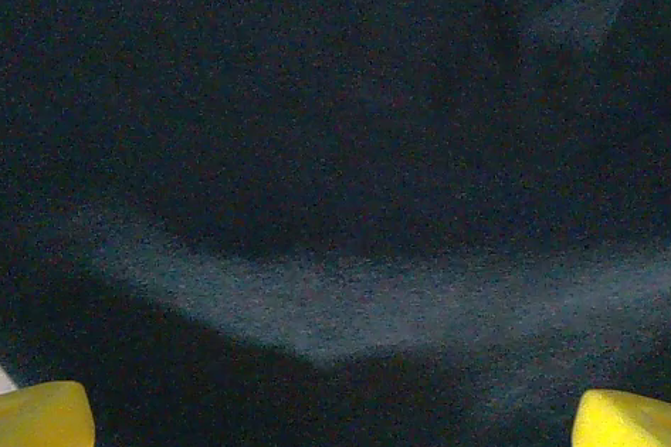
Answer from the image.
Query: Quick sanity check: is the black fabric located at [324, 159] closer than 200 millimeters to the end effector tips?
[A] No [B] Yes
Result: B
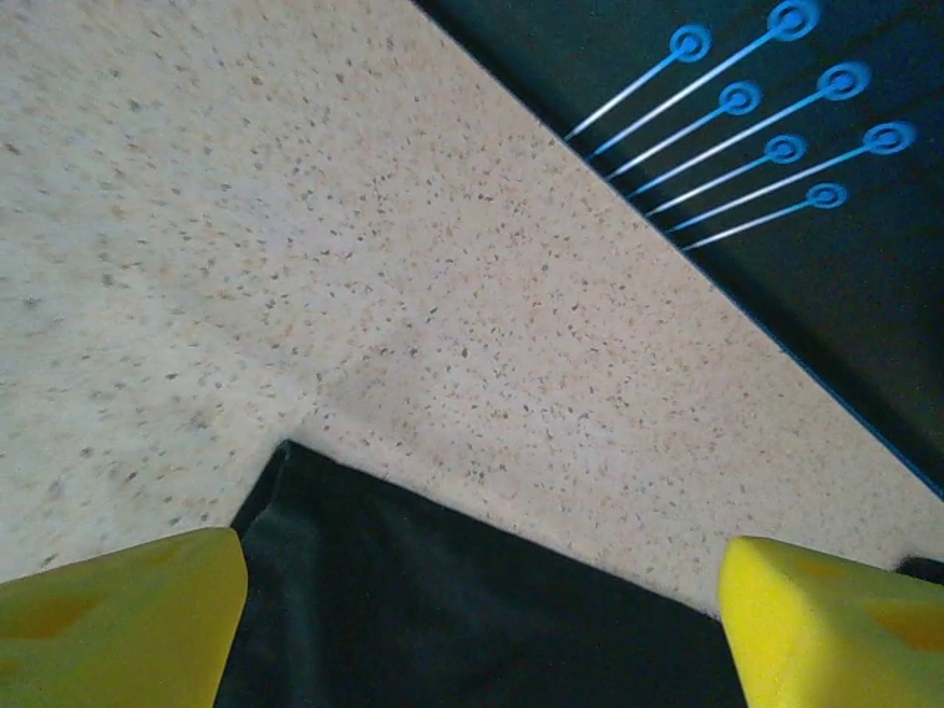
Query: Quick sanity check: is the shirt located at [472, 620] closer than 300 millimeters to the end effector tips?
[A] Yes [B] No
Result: A
